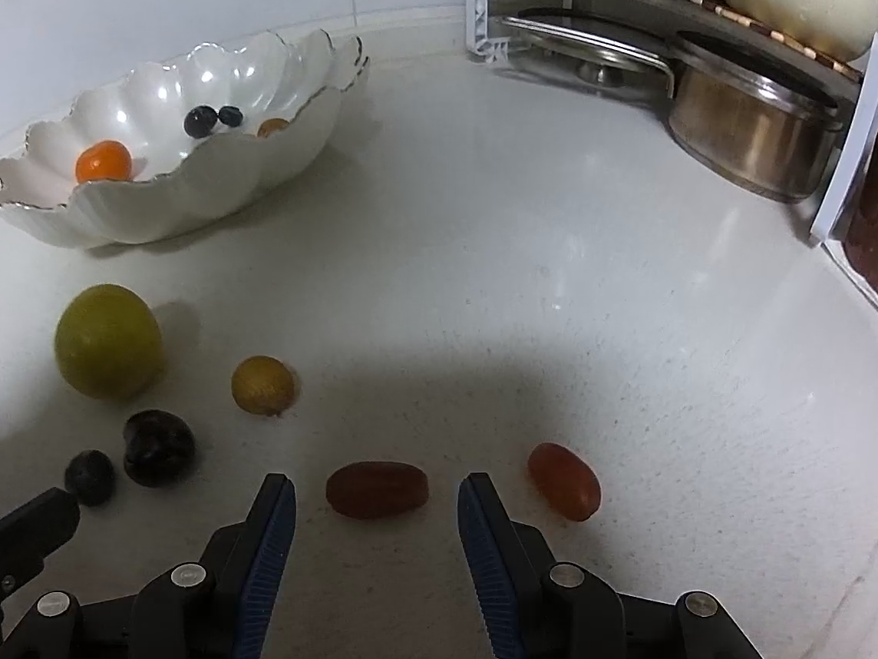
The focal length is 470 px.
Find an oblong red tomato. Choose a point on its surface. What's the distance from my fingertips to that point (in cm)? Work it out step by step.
Where the fingertips would meet: pixel (380, 487), depth ≈ 12.9 cm
Oblong red tomato: pixel (376, 489), depth ≈ 13.9 cm
Ahead = object depth − fingertip depth = 13.9 − 12.9 = 1.0 cm
Right of the fingertips ≈ -0.1 cm
Down from the fingertips ≈ 0.3 cm
Total distance = √(ahead² + right² + down²) = √(1.0² + (-0.1)² + 0.3²) = 1.0 cm
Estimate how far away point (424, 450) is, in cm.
16.0
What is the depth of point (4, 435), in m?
0.175
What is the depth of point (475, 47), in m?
0.412
